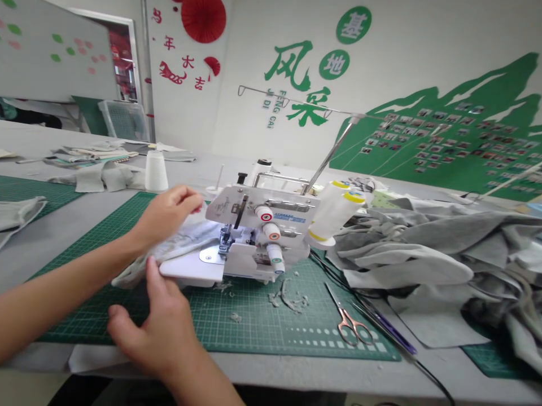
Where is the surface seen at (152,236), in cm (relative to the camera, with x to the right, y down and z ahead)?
(-13.8, 5.2, 18.1)

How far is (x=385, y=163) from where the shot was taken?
3.823m

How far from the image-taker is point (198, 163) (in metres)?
3.321

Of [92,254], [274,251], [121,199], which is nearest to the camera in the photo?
[92,254]

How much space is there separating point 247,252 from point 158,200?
0.185 meters

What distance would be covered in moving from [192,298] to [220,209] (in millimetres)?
215

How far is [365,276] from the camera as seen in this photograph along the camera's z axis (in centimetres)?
43.1

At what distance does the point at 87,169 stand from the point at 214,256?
2.031 ft

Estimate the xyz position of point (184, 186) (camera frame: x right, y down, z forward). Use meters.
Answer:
(-0.128, -0.033, 0.240)

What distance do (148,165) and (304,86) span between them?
9.143 ft

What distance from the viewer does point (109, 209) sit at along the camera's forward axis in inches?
16.13

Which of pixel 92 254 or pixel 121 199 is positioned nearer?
pixel 92 254

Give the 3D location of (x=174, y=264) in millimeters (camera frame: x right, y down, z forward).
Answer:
(-138, 116, 230)

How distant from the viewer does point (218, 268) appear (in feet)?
0.811

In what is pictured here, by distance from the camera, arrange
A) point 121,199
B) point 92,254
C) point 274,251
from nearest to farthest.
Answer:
1. point 92,254
2. point 274,251
3. point 121,199

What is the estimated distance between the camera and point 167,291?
20.1cm

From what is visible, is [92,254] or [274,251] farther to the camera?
[274,251]

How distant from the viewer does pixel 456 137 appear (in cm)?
345.6

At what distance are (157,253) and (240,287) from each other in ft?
0.610

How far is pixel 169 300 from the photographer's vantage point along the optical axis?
0.640 feet

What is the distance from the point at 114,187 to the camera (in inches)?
19.54

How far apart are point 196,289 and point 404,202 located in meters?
0.658
